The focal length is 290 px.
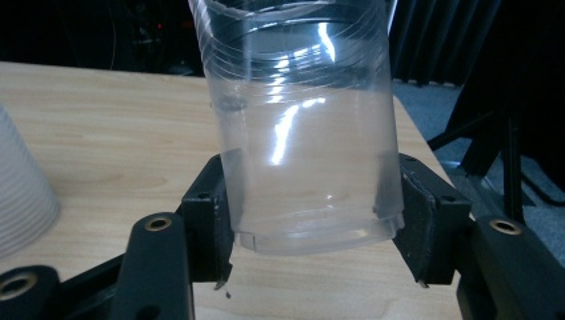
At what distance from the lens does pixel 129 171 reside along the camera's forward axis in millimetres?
272

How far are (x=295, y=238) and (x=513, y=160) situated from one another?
134.8 centimetres

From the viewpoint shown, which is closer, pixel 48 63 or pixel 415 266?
pixel 415 266

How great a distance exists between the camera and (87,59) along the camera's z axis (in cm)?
137.5

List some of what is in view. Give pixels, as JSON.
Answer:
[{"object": "clear plastic cup", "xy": [303, 126]}]

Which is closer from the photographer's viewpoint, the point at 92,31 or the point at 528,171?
the point at 528,171

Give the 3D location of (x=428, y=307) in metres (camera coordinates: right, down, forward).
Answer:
(0.094, 0.094, 0.184)

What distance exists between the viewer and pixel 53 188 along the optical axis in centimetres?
24.7

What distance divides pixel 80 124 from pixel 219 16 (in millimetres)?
340

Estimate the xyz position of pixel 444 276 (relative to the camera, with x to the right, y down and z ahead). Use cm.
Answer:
(4.2, 3.0, 7.4)

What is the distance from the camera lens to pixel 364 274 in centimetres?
20.0

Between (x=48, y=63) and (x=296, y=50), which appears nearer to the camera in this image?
(x=296, y=50)

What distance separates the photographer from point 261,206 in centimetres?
7.2

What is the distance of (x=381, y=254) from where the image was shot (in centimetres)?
21.4

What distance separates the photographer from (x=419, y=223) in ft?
0.245

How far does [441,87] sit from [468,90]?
42.28 inches

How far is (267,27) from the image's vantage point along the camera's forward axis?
0.067m
